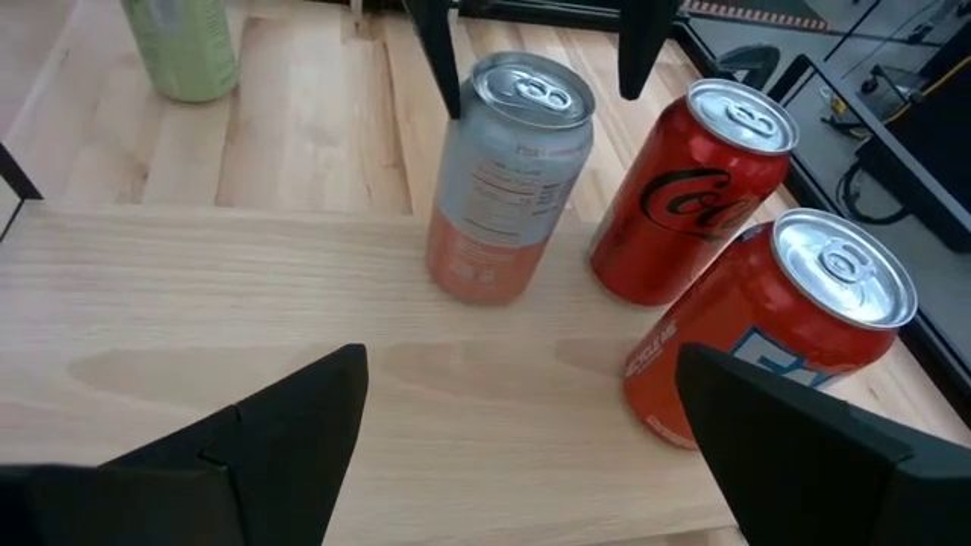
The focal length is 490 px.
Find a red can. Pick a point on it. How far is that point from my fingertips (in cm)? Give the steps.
Where the fingertips would meet: at (529, 360), depth ~ 10.9 cm
Red can: at (800, 302), depth ~ 17.1 cm
Forward = object depth - fingertip depth = 17.1 - 10.9 = 6.2 cm
Right of the fingertips ~ 10.2 cm
Down from the fingertips ~ -0.9 cm
Distance = sqrt(forward**2 + right**2 + down**2) = sqrt(6.2**2 + 10.2**2 + (-0.9)**2) = 12.0 cm
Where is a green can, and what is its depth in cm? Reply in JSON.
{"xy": [179, 28], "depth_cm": 35.3}
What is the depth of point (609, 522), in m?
0.23
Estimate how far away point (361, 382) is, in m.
0.10
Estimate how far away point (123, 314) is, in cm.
24.9
